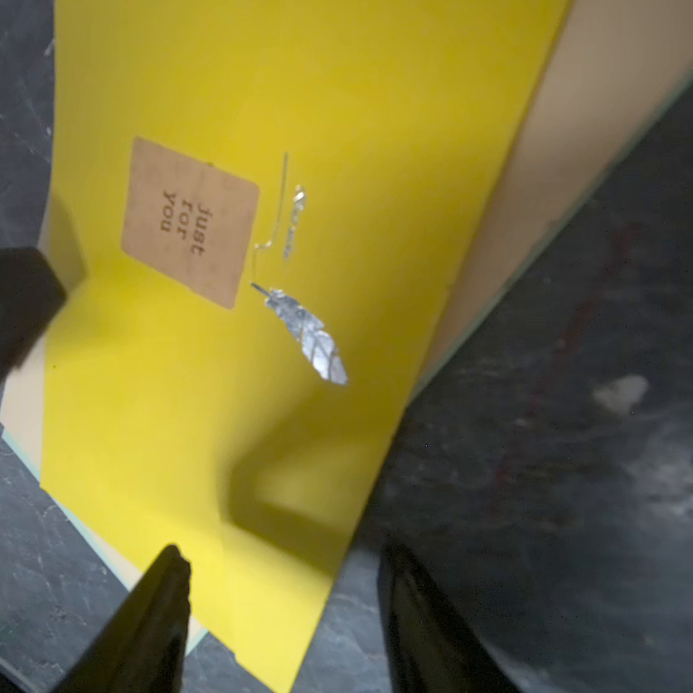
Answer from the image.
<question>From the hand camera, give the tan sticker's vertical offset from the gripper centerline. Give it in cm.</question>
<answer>7 cm up</answer>
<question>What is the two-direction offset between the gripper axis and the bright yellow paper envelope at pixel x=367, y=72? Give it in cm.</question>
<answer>1 cm right and 9 cm up</answer>
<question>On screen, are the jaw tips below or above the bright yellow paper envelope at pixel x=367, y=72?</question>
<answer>below</answer>
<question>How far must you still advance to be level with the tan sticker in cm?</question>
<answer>about 3 cm</answer>
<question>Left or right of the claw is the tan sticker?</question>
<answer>left</answer>
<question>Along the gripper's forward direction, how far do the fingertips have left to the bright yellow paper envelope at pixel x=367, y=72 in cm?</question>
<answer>about 2 cm</answer>
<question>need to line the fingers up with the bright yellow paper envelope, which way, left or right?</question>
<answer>right</answer>
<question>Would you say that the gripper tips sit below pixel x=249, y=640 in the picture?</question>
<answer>no</answer>
